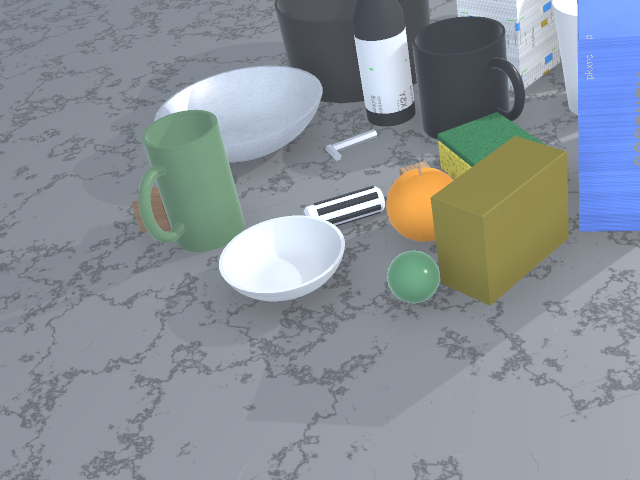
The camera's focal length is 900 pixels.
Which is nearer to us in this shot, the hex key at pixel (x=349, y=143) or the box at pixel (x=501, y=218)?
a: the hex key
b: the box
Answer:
b
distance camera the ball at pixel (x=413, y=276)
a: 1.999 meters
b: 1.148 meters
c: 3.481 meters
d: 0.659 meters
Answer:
d
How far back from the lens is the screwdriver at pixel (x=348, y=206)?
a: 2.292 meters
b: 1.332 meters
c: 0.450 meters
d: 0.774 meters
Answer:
d
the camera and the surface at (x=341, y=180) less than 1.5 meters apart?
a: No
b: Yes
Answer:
b
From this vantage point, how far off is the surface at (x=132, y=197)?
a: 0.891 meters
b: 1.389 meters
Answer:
a
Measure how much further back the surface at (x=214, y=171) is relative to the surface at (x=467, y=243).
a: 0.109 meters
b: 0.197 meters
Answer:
a
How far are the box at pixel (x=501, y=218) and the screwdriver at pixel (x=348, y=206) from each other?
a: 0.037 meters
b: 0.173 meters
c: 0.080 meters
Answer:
b
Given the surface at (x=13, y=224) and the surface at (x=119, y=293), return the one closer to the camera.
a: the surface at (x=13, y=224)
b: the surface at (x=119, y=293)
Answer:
b
